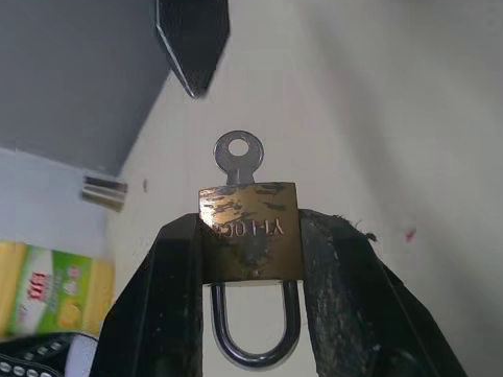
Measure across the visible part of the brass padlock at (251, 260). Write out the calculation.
Actual size ≈ 6.2 cm
Edge pixels: (245, 132), (257, 368)
Size in pixels = √((257 − 245)² + (368 − 132)²) = 236 px
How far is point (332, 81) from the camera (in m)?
0.231
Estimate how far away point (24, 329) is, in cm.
48.8
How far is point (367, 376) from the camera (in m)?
0.060
